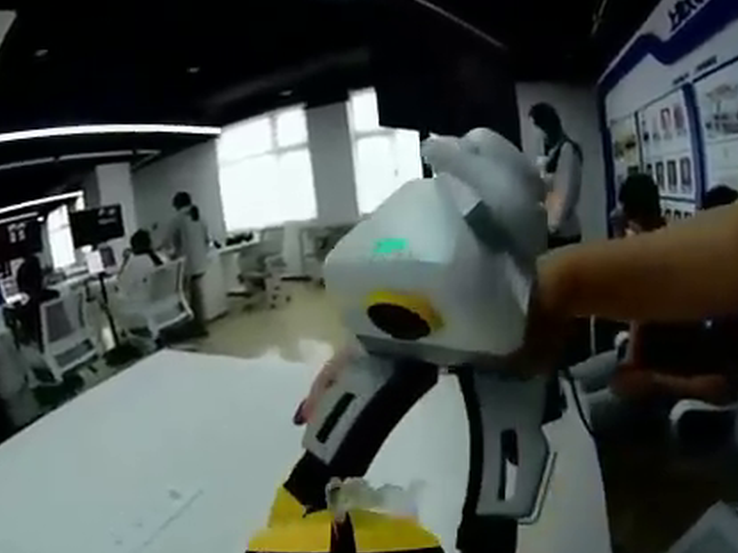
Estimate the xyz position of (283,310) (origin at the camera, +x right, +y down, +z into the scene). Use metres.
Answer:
(-0.970, 0.375, 4.207)

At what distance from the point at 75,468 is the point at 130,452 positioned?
0.126 meters

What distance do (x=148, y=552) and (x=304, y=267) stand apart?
5.042 metres

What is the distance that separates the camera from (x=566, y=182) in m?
2.029

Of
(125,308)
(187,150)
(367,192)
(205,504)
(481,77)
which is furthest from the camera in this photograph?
(187,150)

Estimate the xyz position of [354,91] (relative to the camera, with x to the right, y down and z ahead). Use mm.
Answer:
(-152, -2563, 4762)

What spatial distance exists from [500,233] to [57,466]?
82.2 cm

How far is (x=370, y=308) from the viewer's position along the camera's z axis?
124 millimetres

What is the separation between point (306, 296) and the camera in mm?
4745

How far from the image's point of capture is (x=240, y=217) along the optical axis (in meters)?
5.542

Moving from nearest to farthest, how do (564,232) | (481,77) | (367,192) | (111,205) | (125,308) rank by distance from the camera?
(481,77), (564,232), (125,308), (111,205), (367,192)

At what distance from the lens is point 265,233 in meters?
4.910

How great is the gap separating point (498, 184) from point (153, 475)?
64.6 cm

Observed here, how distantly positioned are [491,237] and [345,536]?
0.101m

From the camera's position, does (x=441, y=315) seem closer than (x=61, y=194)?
Yes

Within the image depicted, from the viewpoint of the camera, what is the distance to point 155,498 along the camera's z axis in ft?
1.410

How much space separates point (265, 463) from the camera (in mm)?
525

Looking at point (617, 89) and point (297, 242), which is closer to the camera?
point (617, 89)

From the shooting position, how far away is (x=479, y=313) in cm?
11.5

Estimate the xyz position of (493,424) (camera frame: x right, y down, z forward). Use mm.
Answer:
(51, 57, 137)

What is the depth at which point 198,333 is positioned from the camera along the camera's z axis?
11.995ft

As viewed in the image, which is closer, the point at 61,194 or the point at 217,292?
the point at 217,292

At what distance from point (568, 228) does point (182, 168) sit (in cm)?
581.3
